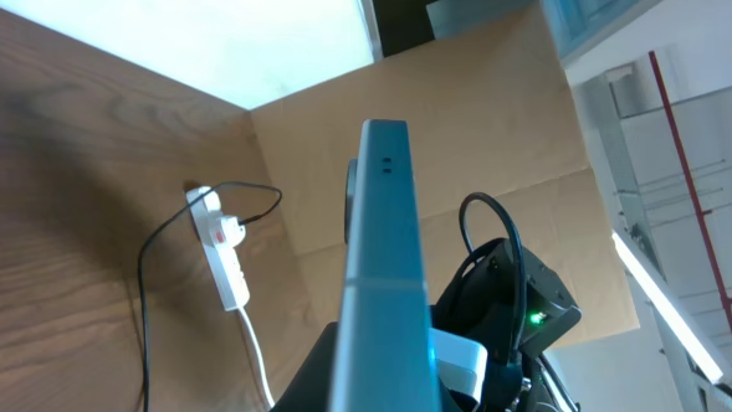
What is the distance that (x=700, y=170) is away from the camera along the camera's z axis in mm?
2960

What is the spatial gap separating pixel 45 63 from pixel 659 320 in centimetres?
423.1

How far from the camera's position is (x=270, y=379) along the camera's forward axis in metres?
0.738

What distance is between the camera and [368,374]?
0.060 metres

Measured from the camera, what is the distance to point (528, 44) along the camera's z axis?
3.136ft

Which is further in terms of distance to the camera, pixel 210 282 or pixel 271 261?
pixel 271 261

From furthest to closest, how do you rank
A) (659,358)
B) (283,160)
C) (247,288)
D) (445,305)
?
(659,358) → (283,160) → (247,288) → (445,305)

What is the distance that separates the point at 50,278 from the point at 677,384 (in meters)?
4.502

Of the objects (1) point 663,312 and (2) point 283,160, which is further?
(1) point 663,312

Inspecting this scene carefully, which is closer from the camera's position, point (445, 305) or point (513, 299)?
point (513, 299)

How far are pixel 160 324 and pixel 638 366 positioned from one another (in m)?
4.153

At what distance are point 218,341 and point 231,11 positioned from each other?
1.592 feet

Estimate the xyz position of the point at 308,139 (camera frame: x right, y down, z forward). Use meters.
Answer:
(-0.150, -0.175, 1.061)

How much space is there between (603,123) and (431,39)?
2934 millimetres

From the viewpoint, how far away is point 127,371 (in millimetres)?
427

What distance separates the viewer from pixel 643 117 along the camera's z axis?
2.988 m

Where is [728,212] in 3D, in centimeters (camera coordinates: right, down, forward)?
(267.0, 5.0, 295.5)

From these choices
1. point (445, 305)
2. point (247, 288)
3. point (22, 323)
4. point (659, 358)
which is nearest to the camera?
point (445, 305)

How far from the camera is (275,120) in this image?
107.0 centimetres

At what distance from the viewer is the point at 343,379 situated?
60mm

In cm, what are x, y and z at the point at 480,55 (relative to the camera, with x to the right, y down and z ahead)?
(27.6, -36.5, 97.3)

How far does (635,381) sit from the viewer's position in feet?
11.457

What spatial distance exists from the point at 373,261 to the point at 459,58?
100.0cm
